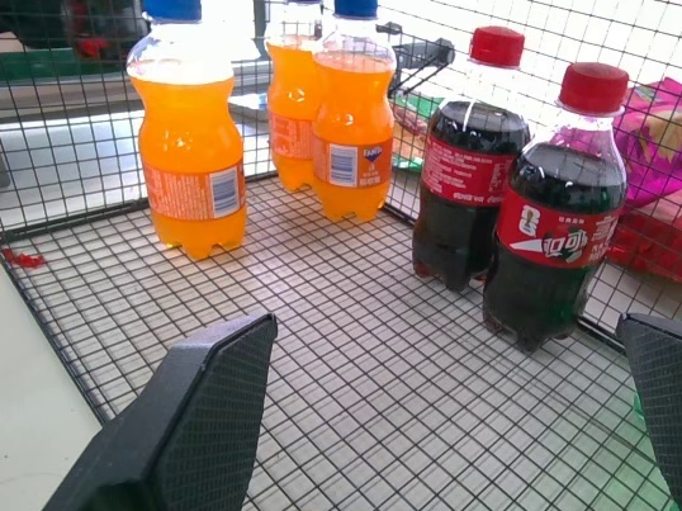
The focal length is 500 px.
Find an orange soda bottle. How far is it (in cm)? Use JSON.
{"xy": [353, 129], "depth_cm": 36.4}
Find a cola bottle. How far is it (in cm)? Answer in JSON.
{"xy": [564, 193], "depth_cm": 24.9}
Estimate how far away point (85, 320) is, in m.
0.297
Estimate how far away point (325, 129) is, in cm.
36.8
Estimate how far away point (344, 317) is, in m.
0.330
